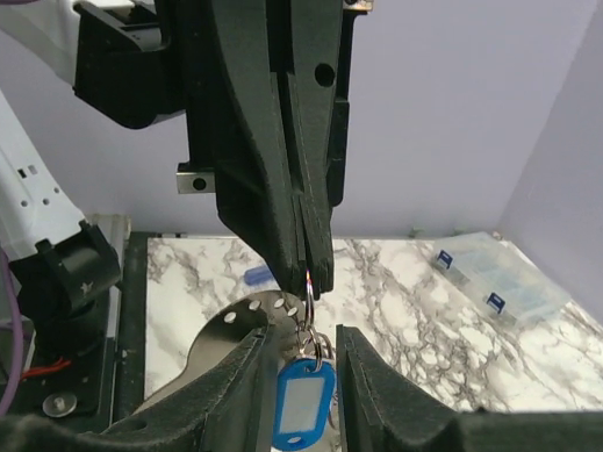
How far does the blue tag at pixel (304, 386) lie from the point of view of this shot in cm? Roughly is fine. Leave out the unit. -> 15
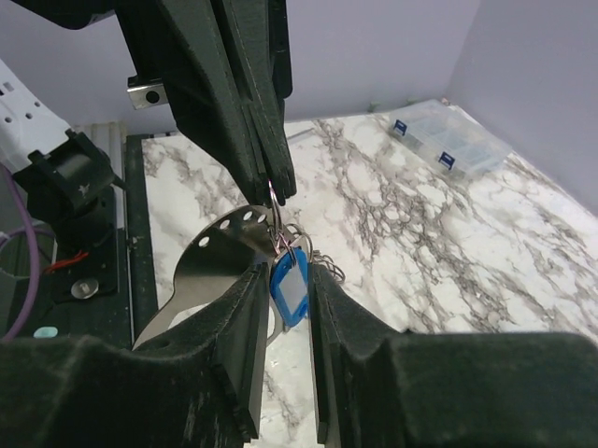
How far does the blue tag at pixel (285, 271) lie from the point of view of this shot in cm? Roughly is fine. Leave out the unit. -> 14
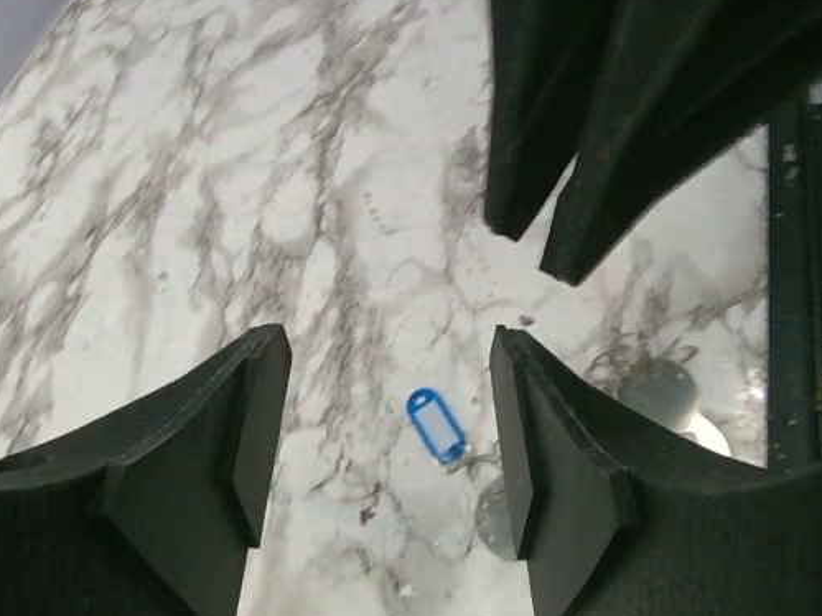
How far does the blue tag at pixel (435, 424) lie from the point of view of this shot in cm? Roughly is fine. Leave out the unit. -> 39
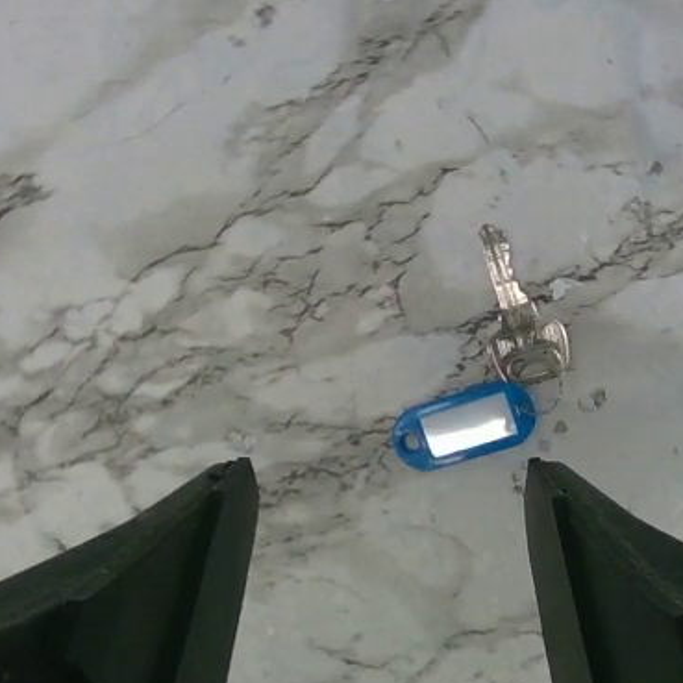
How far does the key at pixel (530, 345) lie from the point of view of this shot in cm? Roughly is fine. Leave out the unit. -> 23
